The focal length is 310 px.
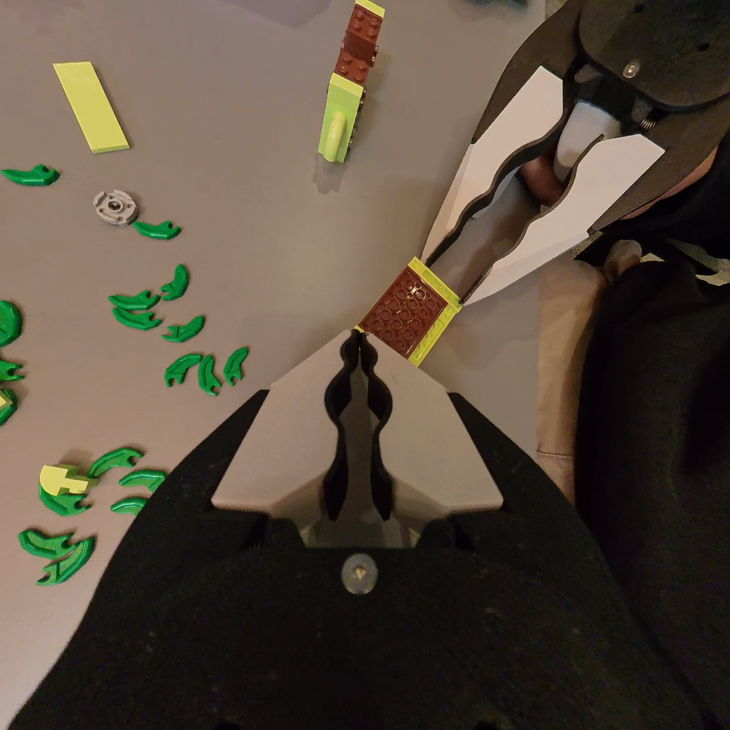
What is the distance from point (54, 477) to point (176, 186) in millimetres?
142

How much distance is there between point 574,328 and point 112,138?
1.088 feet

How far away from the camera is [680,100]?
0.126 m

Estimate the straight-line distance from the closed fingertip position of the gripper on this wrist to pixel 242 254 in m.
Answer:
0.078

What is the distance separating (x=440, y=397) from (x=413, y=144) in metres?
0.194

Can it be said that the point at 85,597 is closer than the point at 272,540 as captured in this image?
No

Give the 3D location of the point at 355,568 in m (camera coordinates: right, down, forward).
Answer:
(-0.002, 0.034, 0.052)

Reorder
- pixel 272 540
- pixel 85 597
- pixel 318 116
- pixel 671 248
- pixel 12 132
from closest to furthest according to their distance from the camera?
1. pixel 272 540
2. pixel 85 597
3. pixel 12 132
4. pixel 318 116
5. pixel 671 248

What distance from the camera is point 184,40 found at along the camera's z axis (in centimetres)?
17.4

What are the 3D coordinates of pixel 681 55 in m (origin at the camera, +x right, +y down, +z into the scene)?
(0.129, -0.126, 0.125)

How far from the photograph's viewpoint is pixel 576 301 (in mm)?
267

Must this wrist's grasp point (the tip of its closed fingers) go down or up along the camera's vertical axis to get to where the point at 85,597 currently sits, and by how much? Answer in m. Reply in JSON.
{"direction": "down", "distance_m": 0.103}

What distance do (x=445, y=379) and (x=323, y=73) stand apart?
0.687 ft

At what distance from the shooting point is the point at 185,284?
147 mm

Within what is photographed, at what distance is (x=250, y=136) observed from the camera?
17.4 centimetres

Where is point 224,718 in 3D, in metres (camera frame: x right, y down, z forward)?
(-0.017, 0.043, 0.037)

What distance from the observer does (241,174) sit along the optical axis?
0.168 metres

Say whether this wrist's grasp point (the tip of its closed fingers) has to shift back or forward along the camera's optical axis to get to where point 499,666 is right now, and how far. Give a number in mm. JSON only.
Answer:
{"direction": "back", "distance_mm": 112}

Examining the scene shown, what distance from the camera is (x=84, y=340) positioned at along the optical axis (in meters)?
0.133

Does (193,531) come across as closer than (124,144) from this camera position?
Yes

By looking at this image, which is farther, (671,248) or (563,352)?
(671,248)

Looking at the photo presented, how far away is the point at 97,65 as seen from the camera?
0.158 m

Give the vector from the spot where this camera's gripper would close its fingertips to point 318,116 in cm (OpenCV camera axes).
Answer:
(-2.9, -13.9, 3.6)

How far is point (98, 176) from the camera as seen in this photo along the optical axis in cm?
14.8

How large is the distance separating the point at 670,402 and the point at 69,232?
324 mm

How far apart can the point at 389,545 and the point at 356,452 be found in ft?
0.158

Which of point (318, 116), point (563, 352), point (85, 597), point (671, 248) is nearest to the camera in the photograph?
point (85, 597)
